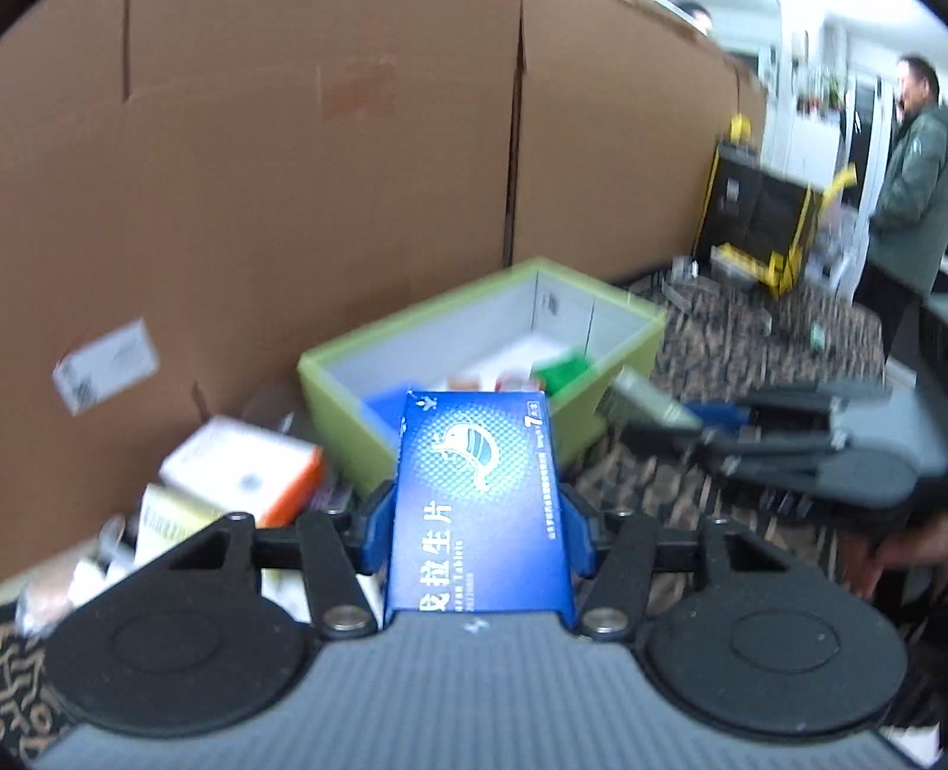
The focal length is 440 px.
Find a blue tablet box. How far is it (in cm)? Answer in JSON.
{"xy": [477, 504], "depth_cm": 11.7}
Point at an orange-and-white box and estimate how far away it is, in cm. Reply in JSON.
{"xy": [249, 468], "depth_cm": 28.7}
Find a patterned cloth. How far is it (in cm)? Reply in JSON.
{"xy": [741, 368], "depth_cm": 49.8}
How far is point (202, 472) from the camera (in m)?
0.28
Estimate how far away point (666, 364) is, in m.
0.50
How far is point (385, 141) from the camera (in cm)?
30.9
